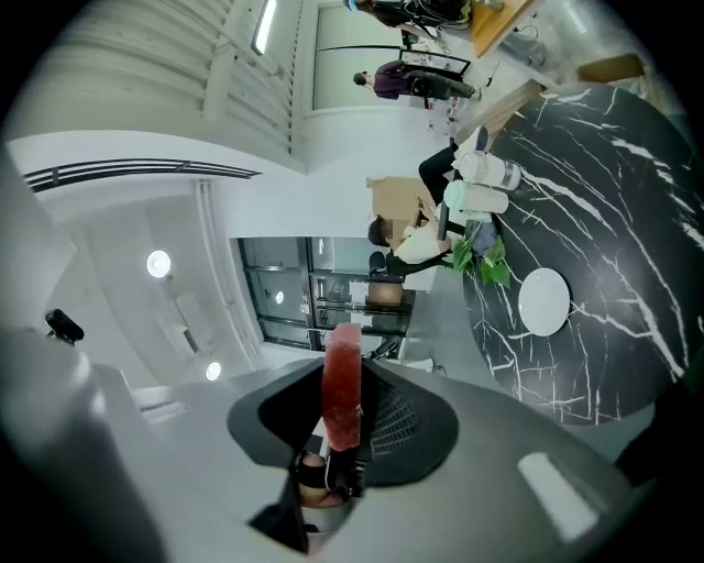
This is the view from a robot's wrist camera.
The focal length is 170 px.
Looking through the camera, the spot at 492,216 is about 441 millimetres away.
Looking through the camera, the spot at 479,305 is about 542 millimetres away.
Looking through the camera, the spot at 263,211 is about 3198 millimetres away.
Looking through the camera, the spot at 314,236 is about 3649 millimetres away.
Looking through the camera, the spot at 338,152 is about 2561 millimetres away.
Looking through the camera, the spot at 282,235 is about 3381 millimetres away.
